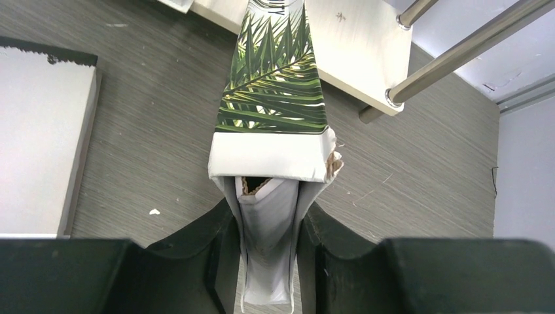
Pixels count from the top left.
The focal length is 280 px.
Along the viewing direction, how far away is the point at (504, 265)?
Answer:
~32 mm
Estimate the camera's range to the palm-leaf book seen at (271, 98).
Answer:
~107 mm
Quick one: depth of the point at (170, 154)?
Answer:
~332 mm
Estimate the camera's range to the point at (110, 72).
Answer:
~333 mm
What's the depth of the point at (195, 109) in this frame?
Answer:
~359 mm
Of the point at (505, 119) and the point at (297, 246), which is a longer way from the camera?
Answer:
The point at (505, 119)
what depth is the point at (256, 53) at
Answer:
~130 mm
